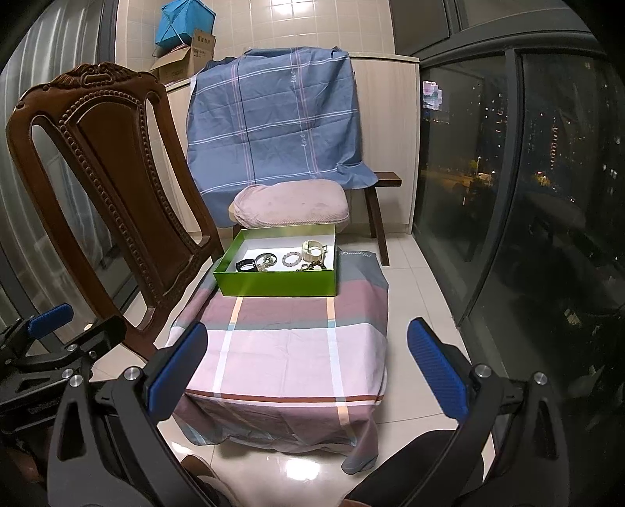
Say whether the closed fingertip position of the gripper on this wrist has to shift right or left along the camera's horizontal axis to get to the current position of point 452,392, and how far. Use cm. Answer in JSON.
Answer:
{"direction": "right", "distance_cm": 5.0}

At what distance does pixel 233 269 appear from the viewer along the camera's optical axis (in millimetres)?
617

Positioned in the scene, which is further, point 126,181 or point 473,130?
point 473,130

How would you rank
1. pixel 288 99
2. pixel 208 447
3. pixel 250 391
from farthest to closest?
pixel 288 99 → pixel 208 447 → pixel 250 391

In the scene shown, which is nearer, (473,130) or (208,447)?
(208,447)

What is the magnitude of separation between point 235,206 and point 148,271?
44.2 centimetres

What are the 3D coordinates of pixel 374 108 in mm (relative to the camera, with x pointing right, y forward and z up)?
(343, 1073, 772)

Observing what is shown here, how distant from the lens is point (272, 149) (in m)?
1.188

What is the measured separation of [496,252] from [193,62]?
5.956 feet

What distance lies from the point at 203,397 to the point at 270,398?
5.14 inches

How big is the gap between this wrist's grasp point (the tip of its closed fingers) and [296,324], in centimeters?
35.0

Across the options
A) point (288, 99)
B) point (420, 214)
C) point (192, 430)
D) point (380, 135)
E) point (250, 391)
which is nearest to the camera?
point (250, 391)

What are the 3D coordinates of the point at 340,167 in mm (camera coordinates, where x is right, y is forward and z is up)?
(163, 1193, 448)

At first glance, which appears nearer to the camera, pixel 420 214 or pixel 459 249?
pixel 459 249

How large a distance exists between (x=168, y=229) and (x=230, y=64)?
1.163 m

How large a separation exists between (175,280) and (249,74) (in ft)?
3.677

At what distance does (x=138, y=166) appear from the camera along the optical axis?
37.8 centimetres

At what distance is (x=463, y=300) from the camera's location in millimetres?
846

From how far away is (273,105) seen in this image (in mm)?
1068

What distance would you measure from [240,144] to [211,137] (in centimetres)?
18.0

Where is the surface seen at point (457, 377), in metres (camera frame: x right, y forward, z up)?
(0.051, 0.064, -0.043)

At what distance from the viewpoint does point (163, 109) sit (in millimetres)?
433

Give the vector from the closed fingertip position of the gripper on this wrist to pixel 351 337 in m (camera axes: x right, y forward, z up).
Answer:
(0.076, 0.291, -0.117)

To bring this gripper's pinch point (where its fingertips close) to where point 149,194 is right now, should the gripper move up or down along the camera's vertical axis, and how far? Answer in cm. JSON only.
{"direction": "up", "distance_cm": 16.1}

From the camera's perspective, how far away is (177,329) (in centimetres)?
41.9

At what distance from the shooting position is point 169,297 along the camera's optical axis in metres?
0.430

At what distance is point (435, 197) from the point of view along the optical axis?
3.759 ft
